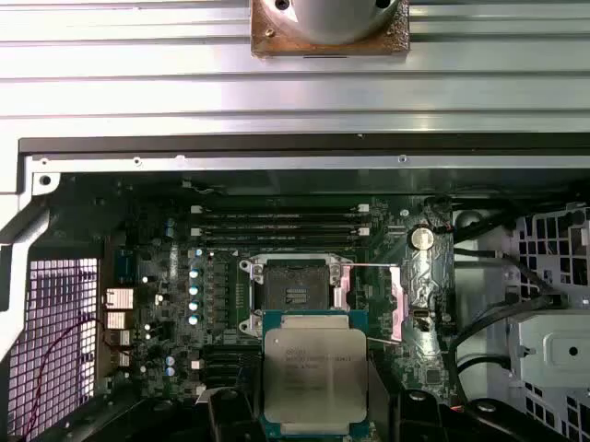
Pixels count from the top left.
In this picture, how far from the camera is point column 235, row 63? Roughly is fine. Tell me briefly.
About 0.37m from the camera.
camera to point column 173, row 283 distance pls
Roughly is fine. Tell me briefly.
That's 0.33m.
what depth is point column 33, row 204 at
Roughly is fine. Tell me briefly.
Approximately 0.20m.
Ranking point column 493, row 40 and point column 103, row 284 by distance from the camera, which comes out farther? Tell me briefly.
It would be point column 493, row 40.
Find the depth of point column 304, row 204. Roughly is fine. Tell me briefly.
Estimated at 0.33m.
